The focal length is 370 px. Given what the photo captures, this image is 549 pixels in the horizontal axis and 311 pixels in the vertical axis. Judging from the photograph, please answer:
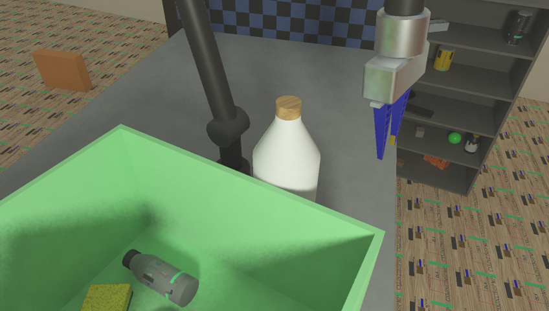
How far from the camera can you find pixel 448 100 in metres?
1.99

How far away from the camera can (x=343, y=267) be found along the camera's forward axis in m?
0.46

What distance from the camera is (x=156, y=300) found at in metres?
0.56

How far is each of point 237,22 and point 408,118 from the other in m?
1.29

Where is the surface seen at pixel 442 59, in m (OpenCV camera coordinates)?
(0.817, -0.467, 1.779)

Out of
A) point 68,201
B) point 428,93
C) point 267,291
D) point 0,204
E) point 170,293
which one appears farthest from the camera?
point 428,93

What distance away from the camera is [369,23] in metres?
1.23

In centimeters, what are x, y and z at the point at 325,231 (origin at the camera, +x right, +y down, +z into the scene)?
(6.1, 9.0, 43.2)

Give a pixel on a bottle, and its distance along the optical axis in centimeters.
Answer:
[162,276], 54.4 centimeters

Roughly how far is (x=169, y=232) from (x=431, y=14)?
1721 mm

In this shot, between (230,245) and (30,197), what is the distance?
0.898 feet

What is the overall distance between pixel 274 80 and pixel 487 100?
1396 millimetres

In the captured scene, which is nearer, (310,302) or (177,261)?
(310,302)

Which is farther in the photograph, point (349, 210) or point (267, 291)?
point (349, 210)

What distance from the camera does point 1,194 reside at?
2.399 ft

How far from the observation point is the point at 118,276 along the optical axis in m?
0.59

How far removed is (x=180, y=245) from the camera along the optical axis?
2.098ft

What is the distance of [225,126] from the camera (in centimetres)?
65.2
